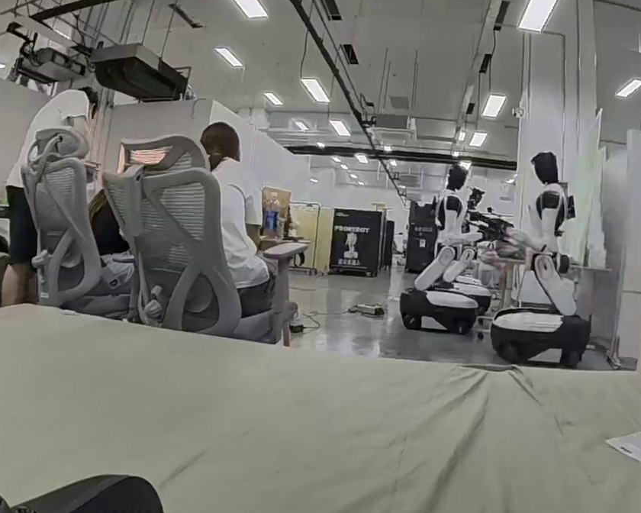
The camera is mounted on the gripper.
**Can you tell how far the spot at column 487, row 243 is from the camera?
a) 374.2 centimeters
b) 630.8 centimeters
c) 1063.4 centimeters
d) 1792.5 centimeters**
a) 374.2 centimeters

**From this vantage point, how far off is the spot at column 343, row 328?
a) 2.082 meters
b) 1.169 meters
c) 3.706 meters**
c) 3.706 meters

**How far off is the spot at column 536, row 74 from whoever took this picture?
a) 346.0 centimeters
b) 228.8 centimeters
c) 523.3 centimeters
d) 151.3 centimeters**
c) 523.3 centimeters

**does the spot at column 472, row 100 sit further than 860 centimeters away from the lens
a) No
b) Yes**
a) No

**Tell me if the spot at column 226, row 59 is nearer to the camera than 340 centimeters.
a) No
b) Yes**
a) No

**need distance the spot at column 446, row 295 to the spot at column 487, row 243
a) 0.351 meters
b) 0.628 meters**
b) 0.628 meters

